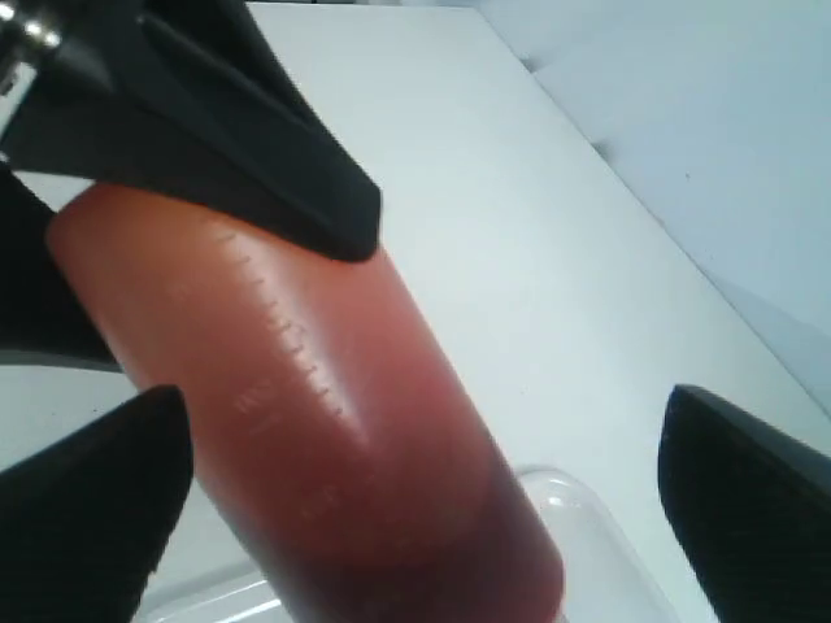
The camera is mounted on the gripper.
The bottle sits on which side of the fingers, left or right?
(a) left (b) right
Answer: a
